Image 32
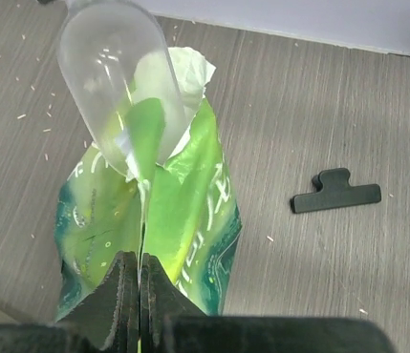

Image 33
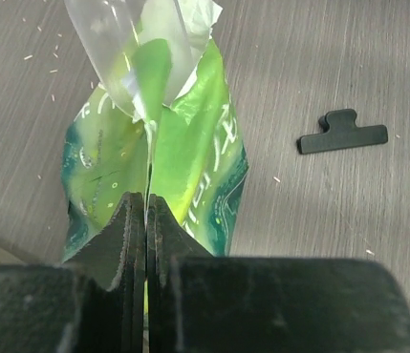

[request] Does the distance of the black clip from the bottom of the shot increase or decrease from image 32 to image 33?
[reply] Increase.
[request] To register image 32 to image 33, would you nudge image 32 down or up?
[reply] Up.
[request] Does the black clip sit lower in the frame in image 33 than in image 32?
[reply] No.
